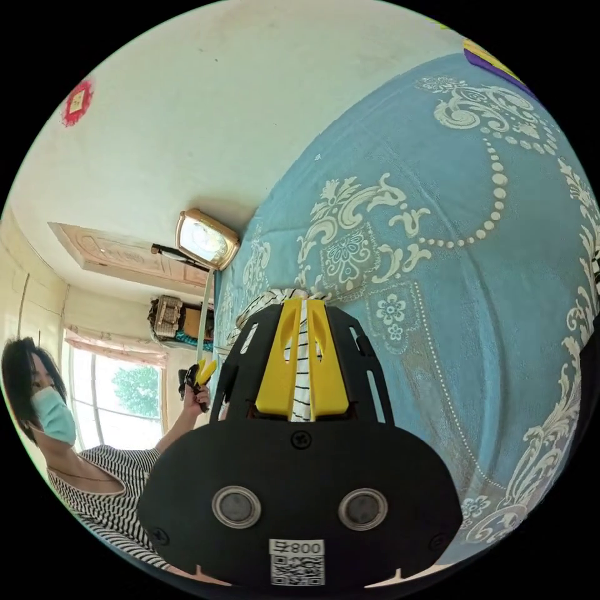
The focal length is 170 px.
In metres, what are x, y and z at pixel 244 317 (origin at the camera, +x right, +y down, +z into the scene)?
(-0.191, 0.044, 0.551)

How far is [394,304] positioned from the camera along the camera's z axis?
0.18 meters

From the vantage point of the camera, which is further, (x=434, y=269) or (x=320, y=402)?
(x=434, y=269)

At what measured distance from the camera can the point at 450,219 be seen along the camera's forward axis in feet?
0.44

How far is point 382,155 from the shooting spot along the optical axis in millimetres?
208

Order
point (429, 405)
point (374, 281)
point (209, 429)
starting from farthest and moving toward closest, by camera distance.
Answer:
1. point (374, 281)
2. point (429, 405)
3. point (209, 429)

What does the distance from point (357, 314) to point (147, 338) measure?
321.0 centimetres

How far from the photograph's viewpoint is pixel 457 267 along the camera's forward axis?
0.13 m

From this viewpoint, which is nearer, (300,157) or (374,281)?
(374,281)

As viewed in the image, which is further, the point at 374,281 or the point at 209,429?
the point at 374,281

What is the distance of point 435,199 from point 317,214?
231 millimetres

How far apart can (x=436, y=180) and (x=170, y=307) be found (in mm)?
2494

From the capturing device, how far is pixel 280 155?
1.515ft

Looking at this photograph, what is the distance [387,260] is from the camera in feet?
0.65

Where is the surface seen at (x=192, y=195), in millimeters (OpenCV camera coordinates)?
(-483, -476, 593)

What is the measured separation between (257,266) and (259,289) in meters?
0.10

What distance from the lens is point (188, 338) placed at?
2048 mm

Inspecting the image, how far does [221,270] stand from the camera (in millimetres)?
1046

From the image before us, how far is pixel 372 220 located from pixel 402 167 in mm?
98

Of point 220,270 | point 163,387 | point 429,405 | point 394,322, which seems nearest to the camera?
point 429,405

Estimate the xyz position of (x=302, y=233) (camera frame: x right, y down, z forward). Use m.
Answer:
(-0.001, -0.156, 0.367)

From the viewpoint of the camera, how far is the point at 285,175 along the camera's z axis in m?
0.52

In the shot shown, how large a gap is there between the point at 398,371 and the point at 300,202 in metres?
0.42
